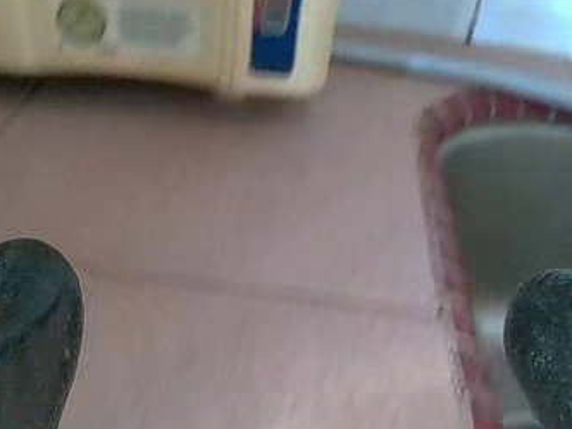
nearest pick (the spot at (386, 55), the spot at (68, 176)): The spot at (68, 176)
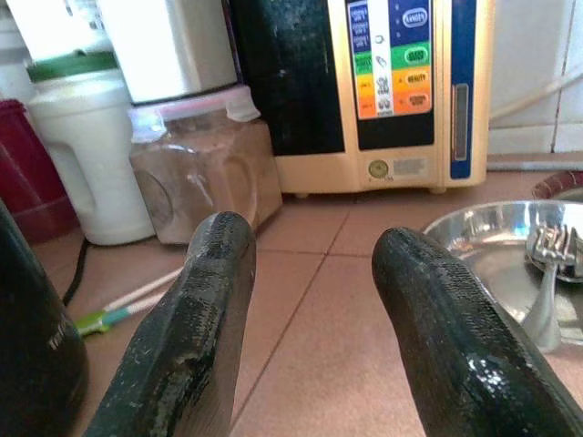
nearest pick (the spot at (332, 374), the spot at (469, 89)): The spot at (332, 374)
